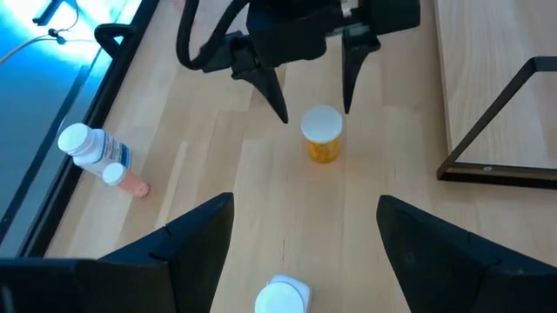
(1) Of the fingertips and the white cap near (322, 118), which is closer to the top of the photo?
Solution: the white cap near (322, 118)
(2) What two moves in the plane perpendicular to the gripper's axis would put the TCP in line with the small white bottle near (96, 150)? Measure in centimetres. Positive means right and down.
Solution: -24, 5
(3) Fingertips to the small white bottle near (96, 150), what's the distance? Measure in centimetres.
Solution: 34
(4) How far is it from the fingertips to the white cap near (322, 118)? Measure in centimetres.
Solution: 21
